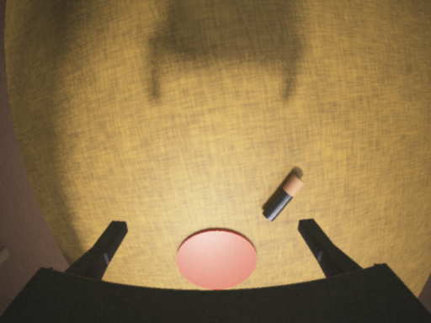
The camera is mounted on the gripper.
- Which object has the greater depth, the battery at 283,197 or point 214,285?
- Point 214,285, it's more distant.
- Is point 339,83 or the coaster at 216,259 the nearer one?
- Point 339,83 sits closer.
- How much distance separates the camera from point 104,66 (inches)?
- It's 7.0 in away.
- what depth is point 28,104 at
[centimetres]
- Its depth is about 18.4 cm.
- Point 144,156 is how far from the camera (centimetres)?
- It's 20.2 cm away.
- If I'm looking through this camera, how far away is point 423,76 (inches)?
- Roughly 6.9 in.
